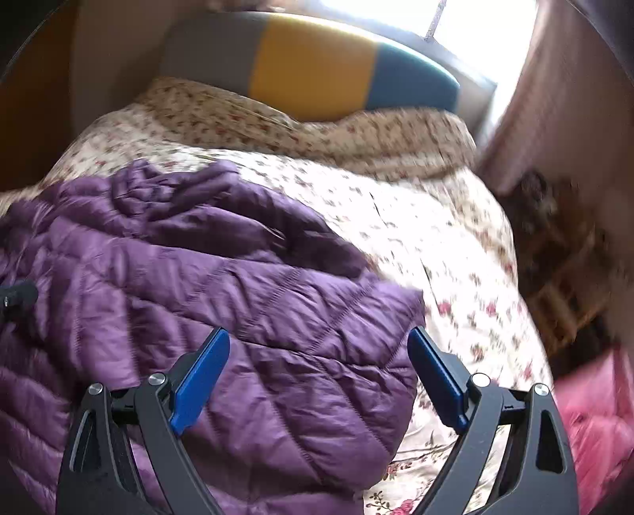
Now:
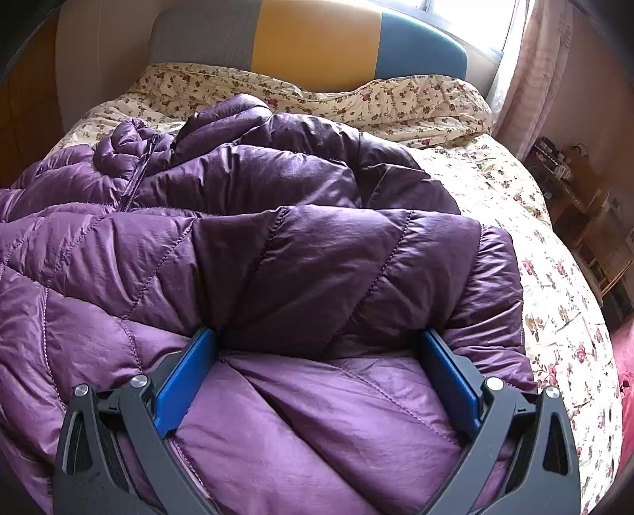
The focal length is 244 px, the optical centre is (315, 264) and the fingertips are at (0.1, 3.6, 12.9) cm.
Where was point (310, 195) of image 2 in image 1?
[252, 252]
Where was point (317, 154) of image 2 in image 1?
[262, 221]
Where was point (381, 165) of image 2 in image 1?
[303, 234]
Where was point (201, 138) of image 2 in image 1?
[187, 197]
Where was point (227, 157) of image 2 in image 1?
[201, 216]
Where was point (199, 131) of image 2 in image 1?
[186, 191]
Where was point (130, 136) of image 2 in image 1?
[137, 183]
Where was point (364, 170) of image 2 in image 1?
[290, 235]
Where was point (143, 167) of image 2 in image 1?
[147, 213]
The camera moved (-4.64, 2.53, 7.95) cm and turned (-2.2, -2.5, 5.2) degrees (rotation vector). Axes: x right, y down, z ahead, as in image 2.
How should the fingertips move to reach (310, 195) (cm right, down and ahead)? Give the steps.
In image 1: (252, 252)
Lens distortion: small
Corrected for the turn = (252, 252) rotated by (2.2, 2.5, -5.2) degrees = (262, 248)
Shift in y = 248 − 195 = 53 px
Pixels from centre = 248 − 264 = -16 px
Depth = (focal length × move down − pixels from centre × move ahead) / shift = (244 × 2.53 − (-16) × 7.95) / 53 = (617.32 − (-127.2)) / 53 = 744.52 / 53 = 14.0 cm
Right of the camera = (x − centre x) × depth / focal length = (310 − 315) × 14.0 / 244 = -0.3 cm
Down from the camera = (y − centre y) × depth / focal length = (195 − 264) × 14.0 / 244 = -4.0 cm
From the fingertips = (right, down, depth) − fingertips = (-0.3, -4.0, 14.0) − (0.1, 3.6, 12.9) = (-0.4, -7.6, 1.1) cm
If I closed now, would that point be between the fingertips? no
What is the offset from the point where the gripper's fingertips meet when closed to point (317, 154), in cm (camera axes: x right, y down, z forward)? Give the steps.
In image 1: (262, 221)
Lens distortion: too large to triangulate
Depth ≈ 14.9 cm
Right of the camera ≈ 0.2 cm
Down from the camera ≈ -7.3 cm
From the fingertips = (right, down, depth) − fingertips = (0.2, -7.3, 14.9) − (0.1, 3.6, 12.9) = (0.1, -10.9, 2.0) cm
If I closed now, would that point be between the fingertips? no
